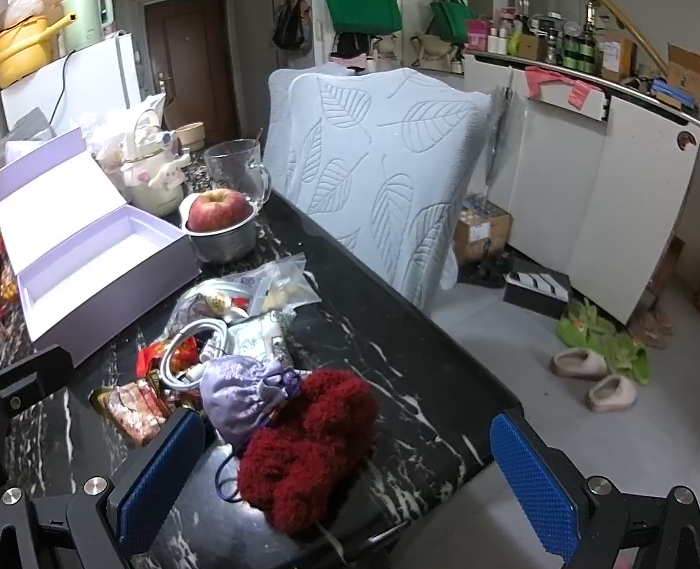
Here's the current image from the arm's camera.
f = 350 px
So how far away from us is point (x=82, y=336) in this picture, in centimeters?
28.8 cm
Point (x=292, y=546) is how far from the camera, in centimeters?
17.2 cm
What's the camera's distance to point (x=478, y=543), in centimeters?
67.0 cm
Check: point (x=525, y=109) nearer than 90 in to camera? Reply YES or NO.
YES
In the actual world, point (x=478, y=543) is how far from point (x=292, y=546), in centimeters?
79.7 cm
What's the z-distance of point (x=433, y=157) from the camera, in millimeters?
449 mm
